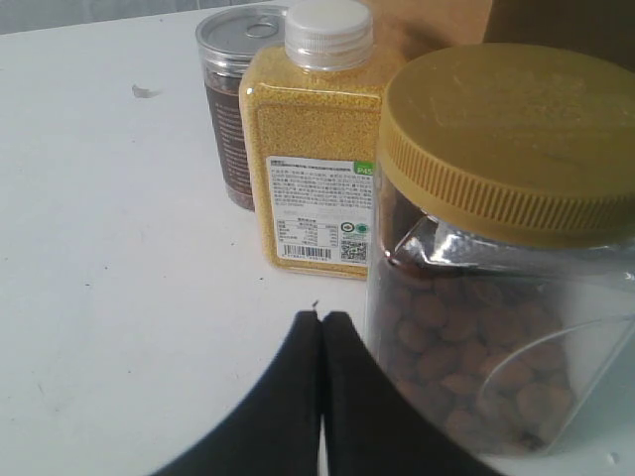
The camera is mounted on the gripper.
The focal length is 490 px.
Input: Are my fingertips within 20 centimetres of the cap near (329,32)? (yes/no)
Output: Yes.
Input: How far forward is the bottle near (312,91), measured from the fingertips along where the gripper points? In cm, please.
Output: About 12.3 centimetres.
Input: Where does the jar near (501,302) sit, left or right, with respect to the gripper?
Output: Right.
Input: How far apart sideways are the gripper tips and the bottle near (312,91), and in what direction? In cm, please.
Output: Left by 0.3 centimetres.
